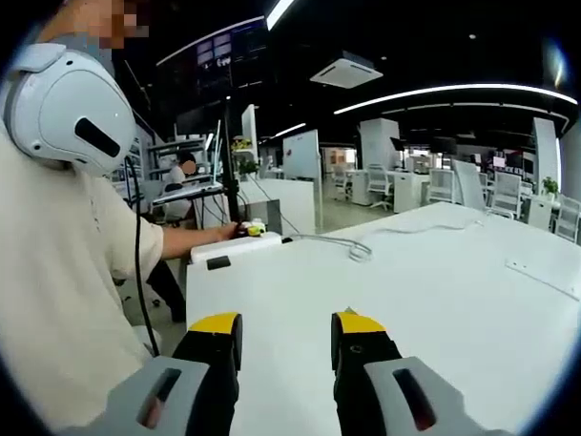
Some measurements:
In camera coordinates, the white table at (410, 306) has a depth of 22.5 centimetres.
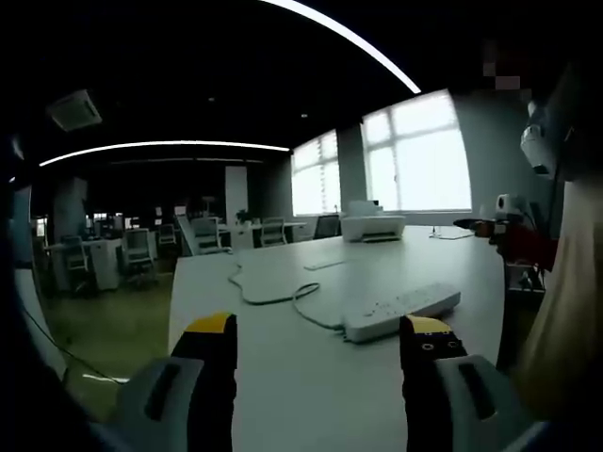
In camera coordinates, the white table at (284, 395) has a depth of 15.0 centimetres.
